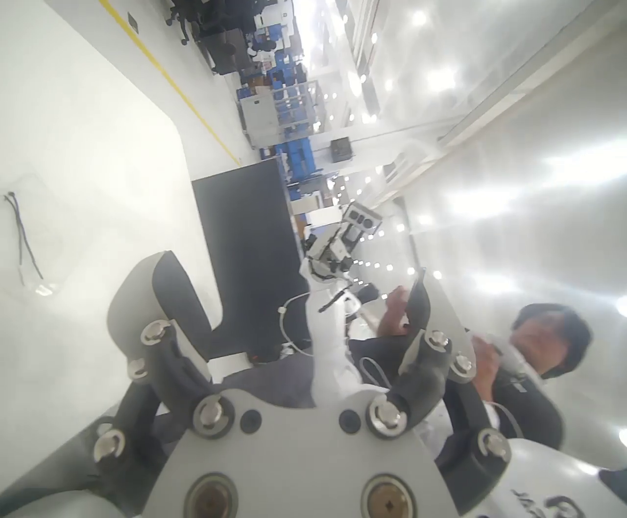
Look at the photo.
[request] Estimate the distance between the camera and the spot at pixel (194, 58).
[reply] 2.94 meters
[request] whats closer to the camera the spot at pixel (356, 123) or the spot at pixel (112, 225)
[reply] the spot at pixel (112, 225)
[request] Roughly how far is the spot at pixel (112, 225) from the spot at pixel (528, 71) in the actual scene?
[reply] 4.88 meters
